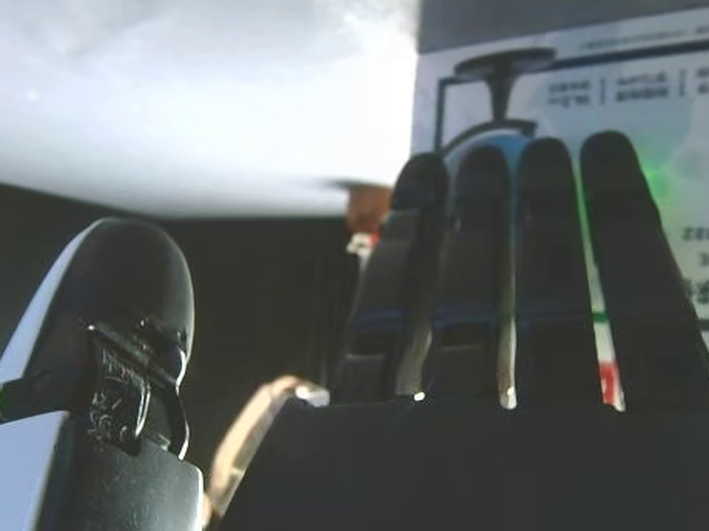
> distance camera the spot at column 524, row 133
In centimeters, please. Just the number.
19
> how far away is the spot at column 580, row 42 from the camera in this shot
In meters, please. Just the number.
0.18
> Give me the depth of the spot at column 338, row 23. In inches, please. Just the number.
8
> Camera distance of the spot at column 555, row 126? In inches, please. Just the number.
7
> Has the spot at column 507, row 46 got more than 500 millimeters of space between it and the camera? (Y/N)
N.
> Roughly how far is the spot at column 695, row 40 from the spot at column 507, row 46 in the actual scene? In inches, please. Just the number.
3
